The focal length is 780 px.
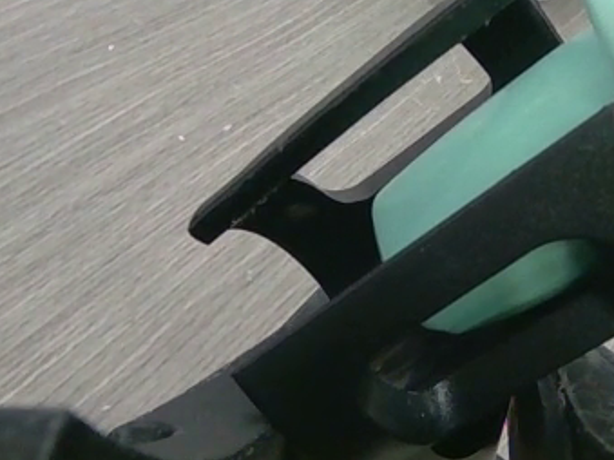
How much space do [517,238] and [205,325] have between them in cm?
23.3

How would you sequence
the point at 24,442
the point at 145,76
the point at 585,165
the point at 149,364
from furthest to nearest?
the point at 145,76, the point at 149,364, the point at 585,165, the point at 24,442

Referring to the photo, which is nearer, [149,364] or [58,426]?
[58,426]

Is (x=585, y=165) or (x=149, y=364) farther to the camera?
(x=149, y=364)

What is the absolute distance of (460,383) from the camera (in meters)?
0.081

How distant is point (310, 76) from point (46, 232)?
0.149 metres

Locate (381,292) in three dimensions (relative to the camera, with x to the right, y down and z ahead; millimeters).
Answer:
(8, 6, 79)

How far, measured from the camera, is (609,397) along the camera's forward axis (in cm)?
8.2

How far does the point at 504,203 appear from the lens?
0.242ft

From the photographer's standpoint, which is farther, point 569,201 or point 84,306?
point 84,306

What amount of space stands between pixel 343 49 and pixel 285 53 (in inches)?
1.30

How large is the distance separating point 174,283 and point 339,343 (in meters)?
0.229

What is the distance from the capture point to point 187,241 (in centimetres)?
31.7

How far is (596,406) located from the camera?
8.0 cm

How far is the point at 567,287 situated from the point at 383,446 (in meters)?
0.026

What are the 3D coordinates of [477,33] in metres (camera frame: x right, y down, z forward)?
(0.019, -0.022, 0.084)

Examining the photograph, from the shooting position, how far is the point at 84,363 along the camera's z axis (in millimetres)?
279

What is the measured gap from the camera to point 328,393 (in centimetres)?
8.3

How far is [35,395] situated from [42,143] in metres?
0.105

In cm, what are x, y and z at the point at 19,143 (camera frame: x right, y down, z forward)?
(-10.8, -3.4, 32.3)

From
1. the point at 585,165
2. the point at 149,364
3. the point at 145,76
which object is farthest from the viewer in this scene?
the point at 145,76

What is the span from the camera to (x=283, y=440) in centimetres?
7.4

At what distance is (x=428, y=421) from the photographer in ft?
0.270
